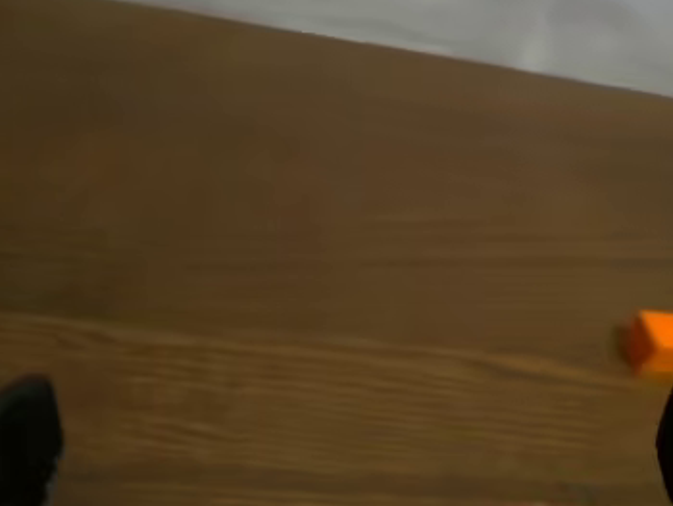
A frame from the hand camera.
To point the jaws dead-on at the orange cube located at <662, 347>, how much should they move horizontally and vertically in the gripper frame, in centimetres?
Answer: Move 15.9 cm to the right and 15.9 cm down.
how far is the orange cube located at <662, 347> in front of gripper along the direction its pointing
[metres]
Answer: 0.209 m.
